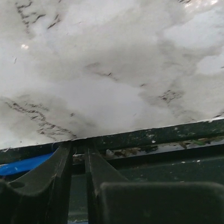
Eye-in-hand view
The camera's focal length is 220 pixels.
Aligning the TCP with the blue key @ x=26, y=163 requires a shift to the left.
